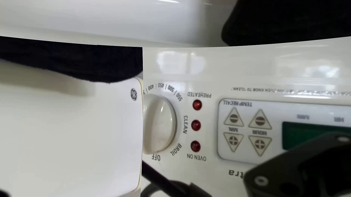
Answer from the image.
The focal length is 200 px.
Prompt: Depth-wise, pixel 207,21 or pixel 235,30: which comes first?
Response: Pixel 235,30 is nearer the lens.

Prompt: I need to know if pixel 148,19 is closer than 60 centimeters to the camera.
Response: Yep

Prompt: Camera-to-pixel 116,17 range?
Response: That's 24.7 centimeters.

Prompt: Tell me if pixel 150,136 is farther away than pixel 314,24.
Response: Yep

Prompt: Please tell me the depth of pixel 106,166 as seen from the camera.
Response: Maybe 16.2 centimeters.

